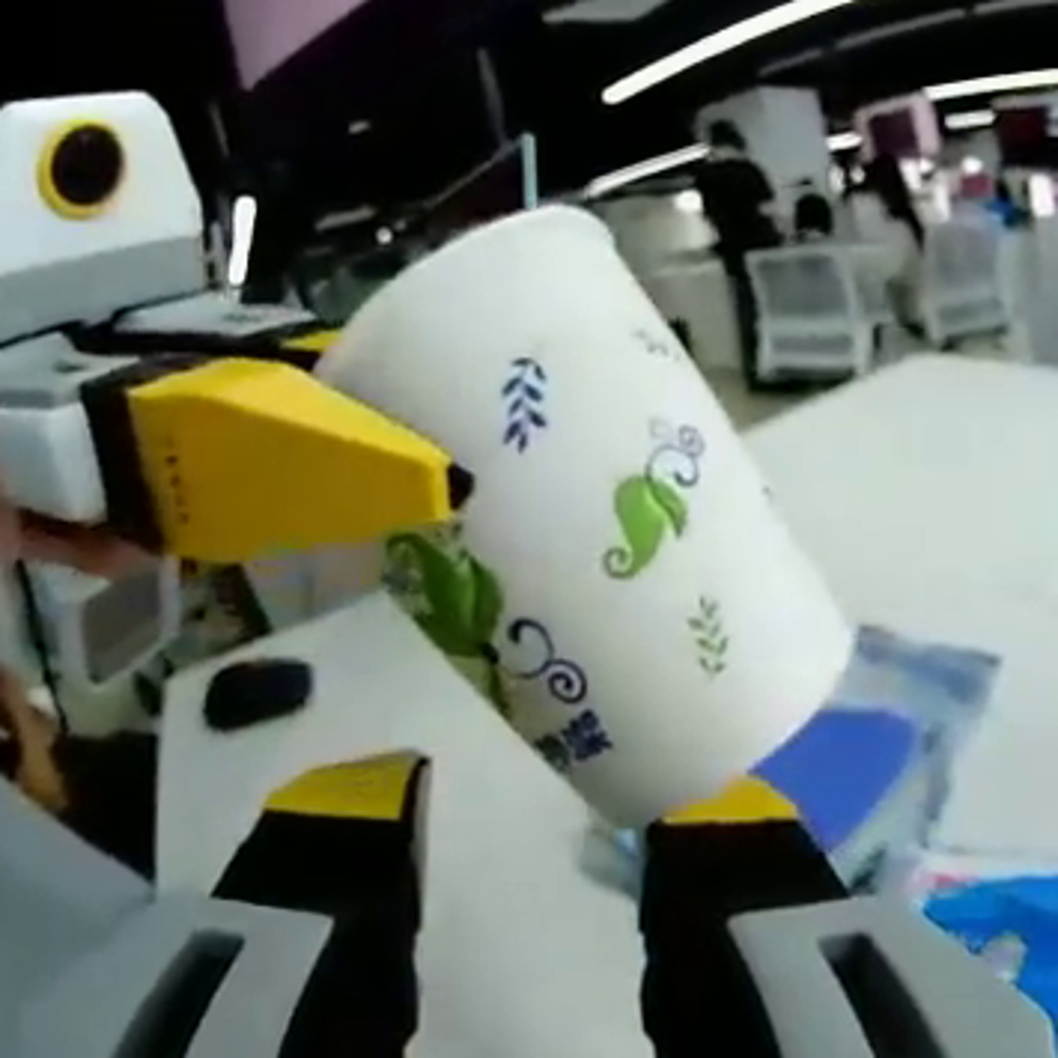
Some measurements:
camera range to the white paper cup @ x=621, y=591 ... 0.08 m
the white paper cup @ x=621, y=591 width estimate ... 0.05 m
